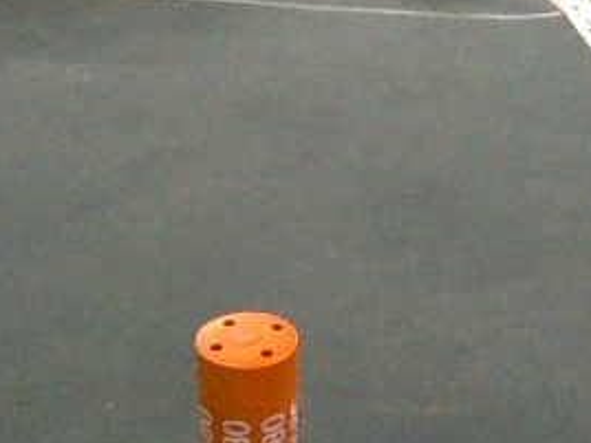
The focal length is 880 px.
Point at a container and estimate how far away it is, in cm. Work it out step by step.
Location: (250, 351)
Edges: (199, 409), (296, 409)
Size in pixels = 296 - 199 = 97 px
Actual size ~ 4.1 cm
Depth = focal length * actual size / size in pixels = 880 * 4.1 / 97 = 37.2 cm
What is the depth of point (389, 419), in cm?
44.4
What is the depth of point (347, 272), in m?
0.586
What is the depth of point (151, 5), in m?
1.156
